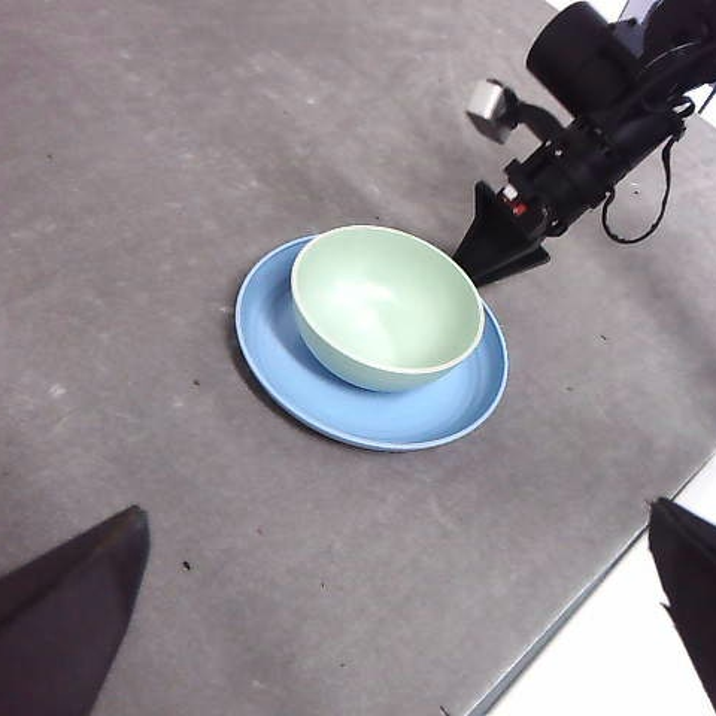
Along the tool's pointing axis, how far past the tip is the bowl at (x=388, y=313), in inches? About 15.8 in, forward only.
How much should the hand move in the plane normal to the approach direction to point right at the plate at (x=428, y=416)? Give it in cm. You'd move 1.8 cm to the right and 13.2 cm down.
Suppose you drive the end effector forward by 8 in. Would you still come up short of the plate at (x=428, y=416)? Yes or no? Yes.
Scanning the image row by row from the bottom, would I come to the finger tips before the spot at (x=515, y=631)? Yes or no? No.
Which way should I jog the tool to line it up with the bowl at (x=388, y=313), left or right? Left, judging by the image.
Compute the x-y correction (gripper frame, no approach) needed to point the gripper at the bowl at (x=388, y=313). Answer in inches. The in-plane displacement from the gripper axis to the bowl at (x=388, y=313) amounts to 0.5 in to the left and 3.2 in down.
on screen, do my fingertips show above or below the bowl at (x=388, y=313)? In the photo, the fingertips are below the bowl at (x=388, y=313).
